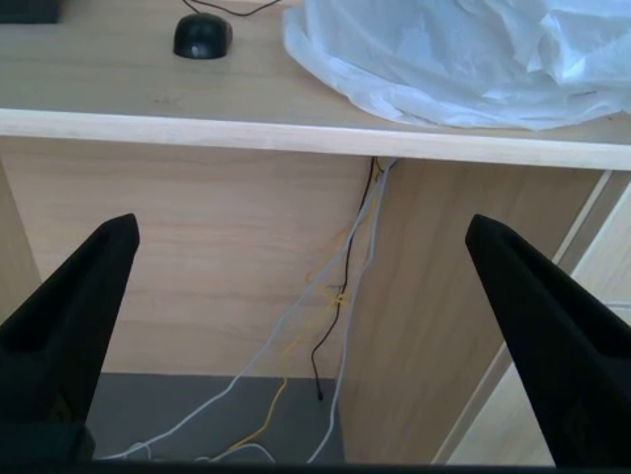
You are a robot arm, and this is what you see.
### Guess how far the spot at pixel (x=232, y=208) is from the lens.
32.8in from the camera.

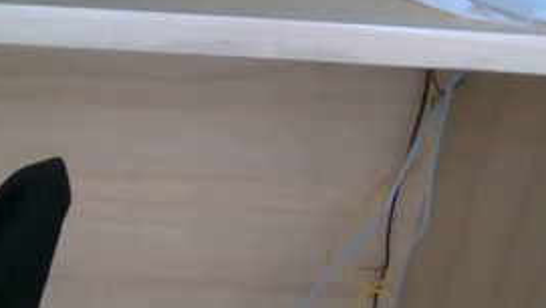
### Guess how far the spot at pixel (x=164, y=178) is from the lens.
34.4in from the camera.

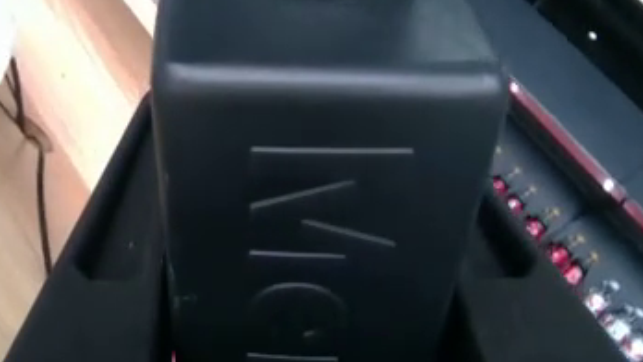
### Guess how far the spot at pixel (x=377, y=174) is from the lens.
2.5in from the camera.

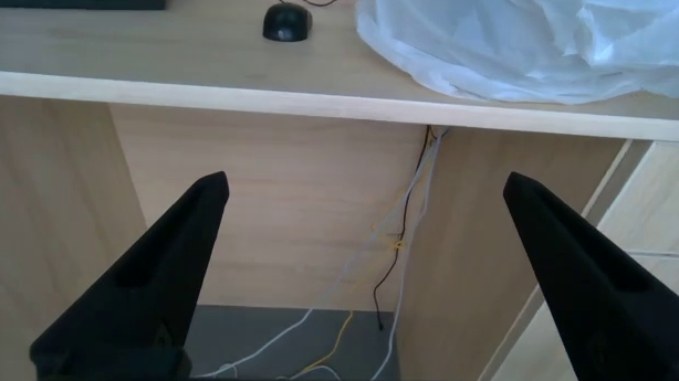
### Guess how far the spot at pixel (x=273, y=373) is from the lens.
40.3in from the camera.

